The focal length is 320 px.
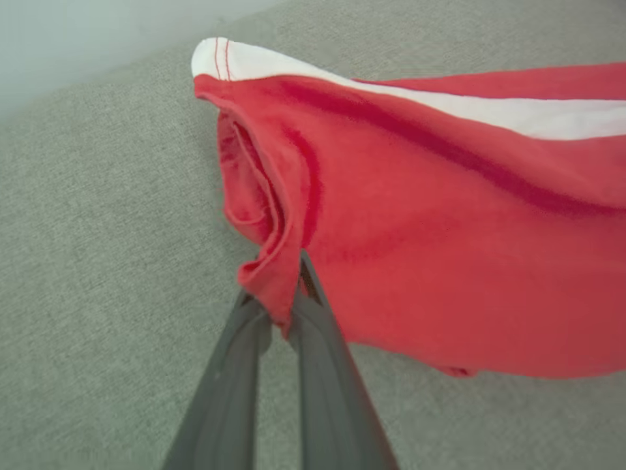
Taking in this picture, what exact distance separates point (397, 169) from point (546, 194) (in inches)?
3.02

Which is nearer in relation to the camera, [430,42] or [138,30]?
[430,42]

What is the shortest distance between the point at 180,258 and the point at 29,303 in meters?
0.076

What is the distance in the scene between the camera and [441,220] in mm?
166

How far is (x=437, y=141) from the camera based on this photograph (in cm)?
17.8

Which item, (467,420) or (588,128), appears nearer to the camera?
(467,420)

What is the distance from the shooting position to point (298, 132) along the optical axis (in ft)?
0.551

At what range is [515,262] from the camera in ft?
0.530

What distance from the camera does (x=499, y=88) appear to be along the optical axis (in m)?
0.214

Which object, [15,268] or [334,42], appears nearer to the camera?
[15,268]

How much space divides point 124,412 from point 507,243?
195 millimetres

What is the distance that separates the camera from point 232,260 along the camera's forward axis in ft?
0.517

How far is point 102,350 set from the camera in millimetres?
131

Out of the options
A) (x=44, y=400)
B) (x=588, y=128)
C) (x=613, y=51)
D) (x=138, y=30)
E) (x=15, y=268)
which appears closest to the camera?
(x=44, y=400)

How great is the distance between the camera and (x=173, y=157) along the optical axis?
0.595ft

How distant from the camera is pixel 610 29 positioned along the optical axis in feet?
1.012

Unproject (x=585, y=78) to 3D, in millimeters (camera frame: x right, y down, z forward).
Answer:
(177, -102, 221)

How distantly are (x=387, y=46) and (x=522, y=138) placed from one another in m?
0.129

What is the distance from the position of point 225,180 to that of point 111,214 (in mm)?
65

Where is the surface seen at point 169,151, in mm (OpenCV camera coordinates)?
(-86, -50, 183)

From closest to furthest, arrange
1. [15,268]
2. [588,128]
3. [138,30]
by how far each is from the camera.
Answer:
[15,268], [588,128], [138,30]

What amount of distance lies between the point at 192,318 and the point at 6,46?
360 millimetres

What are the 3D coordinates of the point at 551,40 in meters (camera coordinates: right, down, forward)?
(0.202, -0.165, 0.286)
